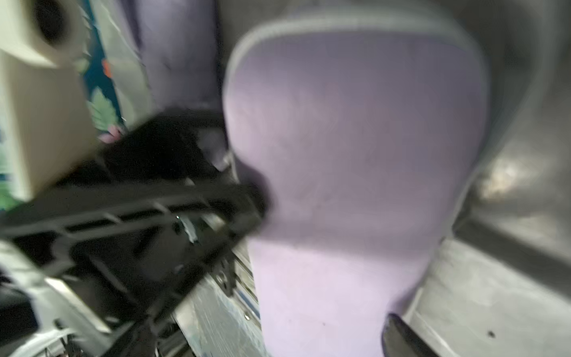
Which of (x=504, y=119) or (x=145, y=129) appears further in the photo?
(x=145, y=129)

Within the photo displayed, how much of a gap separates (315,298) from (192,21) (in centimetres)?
16.2

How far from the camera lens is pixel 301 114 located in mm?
88

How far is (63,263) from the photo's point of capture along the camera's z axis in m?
0.094

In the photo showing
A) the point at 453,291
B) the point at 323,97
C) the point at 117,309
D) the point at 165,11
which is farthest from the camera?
the point at 165,11

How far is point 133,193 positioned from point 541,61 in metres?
0.136

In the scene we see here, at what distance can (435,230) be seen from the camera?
91mm

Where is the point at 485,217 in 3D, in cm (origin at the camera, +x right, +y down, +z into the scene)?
(7.4, 1.4, 10.9)

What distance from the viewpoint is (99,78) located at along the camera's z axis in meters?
0.468

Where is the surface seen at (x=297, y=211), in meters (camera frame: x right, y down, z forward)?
(0.005, 0.012, 0.106)

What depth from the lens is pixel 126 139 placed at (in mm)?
132

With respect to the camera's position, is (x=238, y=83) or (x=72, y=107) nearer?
(x=238, y=83)

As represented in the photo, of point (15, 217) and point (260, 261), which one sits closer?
point (15, 217)

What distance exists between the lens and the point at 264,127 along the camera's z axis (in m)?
0.095

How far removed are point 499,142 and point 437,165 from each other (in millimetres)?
34

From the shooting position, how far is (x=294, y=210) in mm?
107

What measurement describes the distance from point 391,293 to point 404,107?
6.6 cm

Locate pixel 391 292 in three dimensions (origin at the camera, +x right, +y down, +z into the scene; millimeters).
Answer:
(39, 40, 106)

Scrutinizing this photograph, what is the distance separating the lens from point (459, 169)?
8.1 cm

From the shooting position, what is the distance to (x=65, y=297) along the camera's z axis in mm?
98

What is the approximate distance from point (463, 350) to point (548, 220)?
0.073 meters

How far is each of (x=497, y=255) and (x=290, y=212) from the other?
0.260 feet

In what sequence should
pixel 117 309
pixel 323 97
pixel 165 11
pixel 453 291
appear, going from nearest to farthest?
pixel 323 97, pixel 117 309, pixel 453 291, pixel 165 11
